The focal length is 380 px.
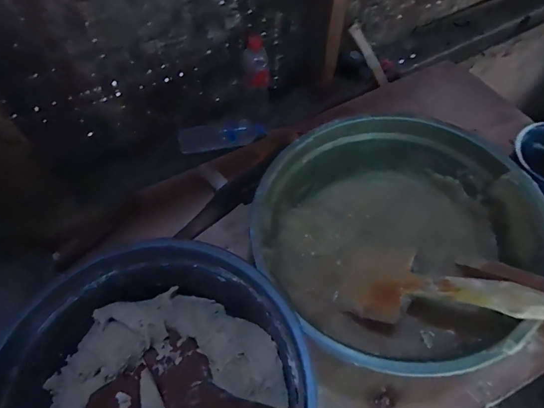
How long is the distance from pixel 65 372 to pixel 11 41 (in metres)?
0.57

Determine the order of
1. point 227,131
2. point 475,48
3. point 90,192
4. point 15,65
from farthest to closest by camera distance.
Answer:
point 475,48 > point 90,192 > point 227,131 > point 15,65

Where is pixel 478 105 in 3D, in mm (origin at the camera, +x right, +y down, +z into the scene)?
(487, -233, 923)

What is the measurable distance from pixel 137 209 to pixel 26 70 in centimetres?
34.2

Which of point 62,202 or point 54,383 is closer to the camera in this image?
point 54,383

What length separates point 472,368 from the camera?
1.530 feet

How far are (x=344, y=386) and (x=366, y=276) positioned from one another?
0.18 meters

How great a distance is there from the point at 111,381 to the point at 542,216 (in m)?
0.65

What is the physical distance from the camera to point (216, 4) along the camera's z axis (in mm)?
812

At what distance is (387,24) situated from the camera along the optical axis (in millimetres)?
1111

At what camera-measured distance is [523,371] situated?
606 millimetres

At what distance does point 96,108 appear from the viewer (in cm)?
87.9

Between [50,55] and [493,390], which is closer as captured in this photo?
[493,390]

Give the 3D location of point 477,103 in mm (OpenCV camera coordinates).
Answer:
(489, -239, 929)

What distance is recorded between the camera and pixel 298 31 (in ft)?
3.12

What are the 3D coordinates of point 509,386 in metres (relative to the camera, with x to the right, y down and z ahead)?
(0.365, 0.282, 0.602)

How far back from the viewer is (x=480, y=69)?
130.0 centimetres

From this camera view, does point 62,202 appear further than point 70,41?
Yes

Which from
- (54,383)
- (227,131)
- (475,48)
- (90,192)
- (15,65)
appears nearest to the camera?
(54,383)

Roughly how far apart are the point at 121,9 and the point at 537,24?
133.4 centimetres

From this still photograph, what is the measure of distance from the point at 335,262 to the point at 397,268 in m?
0.10

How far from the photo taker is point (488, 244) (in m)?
0.65

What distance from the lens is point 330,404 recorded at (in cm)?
59.3
